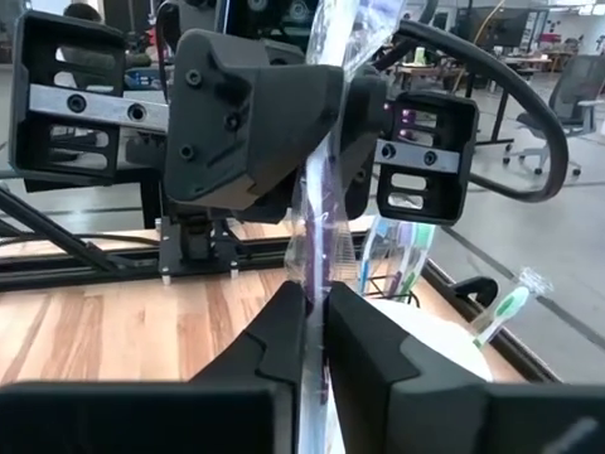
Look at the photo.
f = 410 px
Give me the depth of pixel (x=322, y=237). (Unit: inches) 4.2in.
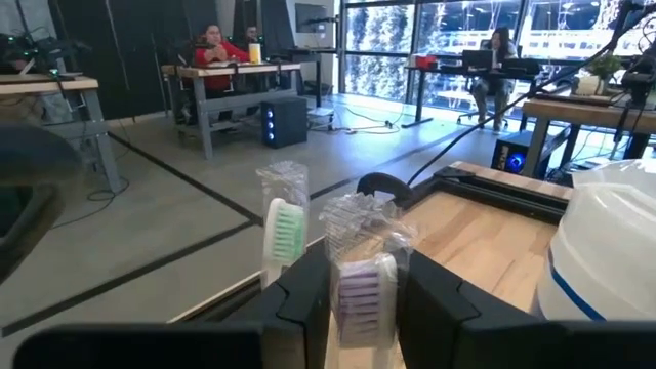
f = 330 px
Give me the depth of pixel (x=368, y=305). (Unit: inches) 3.3in.
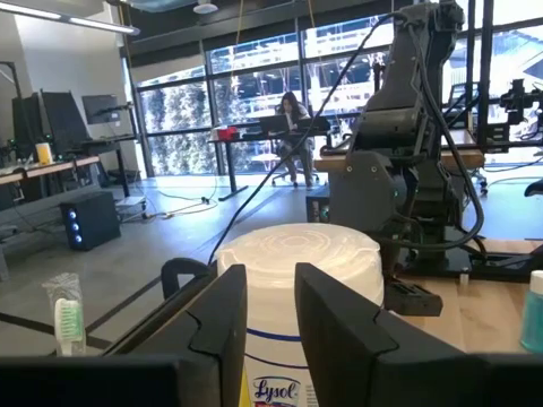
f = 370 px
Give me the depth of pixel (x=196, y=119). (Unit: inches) 206.0in.
